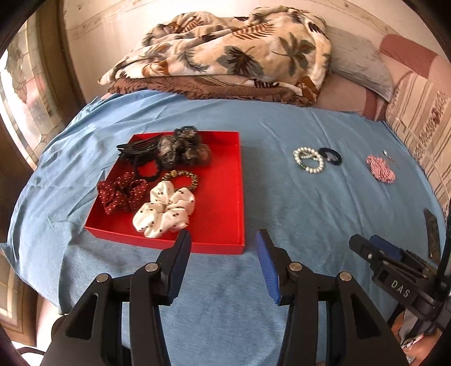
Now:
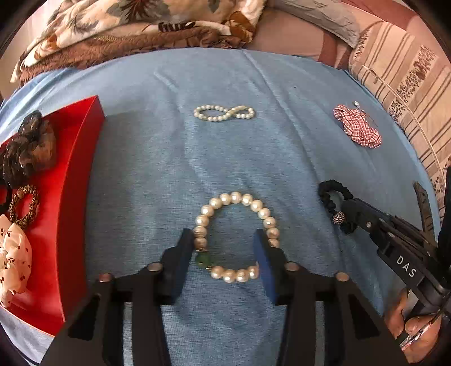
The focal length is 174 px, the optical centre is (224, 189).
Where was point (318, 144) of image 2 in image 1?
[354, 179]
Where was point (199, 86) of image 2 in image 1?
[291, 138]
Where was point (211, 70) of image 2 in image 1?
[295, 127]
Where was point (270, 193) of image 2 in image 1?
[328, 199]
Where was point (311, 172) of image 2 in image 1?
[348, 193]
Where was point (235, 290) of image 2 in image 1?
[314, 235]
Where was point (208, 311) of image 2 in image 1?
[303, 243]
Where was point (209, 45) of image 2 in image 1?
[287, 102]
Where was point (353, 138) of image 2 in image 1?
[376, 177]
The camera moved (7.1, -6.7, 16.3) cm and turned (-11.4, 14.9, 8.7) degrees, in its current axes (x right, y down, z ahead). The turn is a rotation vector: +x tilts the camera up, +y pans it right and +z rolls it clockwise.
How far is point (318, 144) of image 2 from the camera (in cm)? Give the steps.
Same point in image 1: (354, 179)
Lens distortion: too large to triangulate
Depth ≈ 19.2 cm
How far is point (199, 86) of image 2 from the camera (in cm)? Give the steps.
Same point in image 1: (291, 138)
Lens distortion: too large to triangulate
Depth ≈ 21.4 cm
